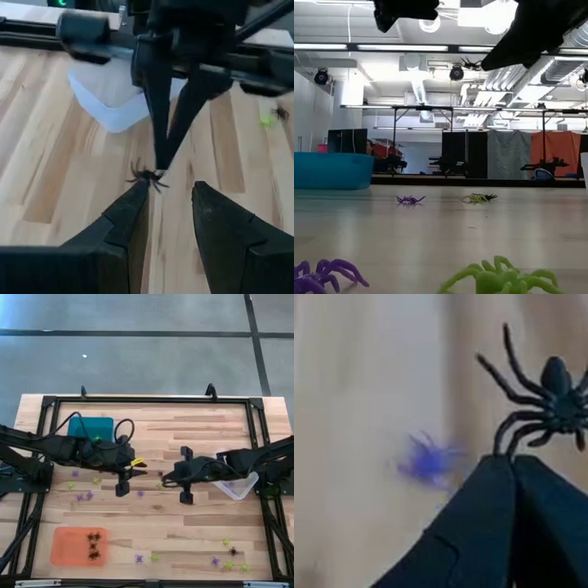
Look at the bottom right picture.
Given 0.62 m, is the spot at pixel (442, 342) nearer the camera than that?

yes

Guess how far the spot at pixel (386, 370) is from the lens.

32.4 cm

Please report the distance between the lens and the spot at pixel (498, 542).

7.3 cm

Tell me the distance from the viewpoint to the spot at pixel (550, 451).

30.3 cm

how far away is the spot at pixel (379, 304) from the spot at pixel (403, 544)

14.5 cm

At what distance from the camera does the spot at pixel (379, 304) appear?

34.6 cm

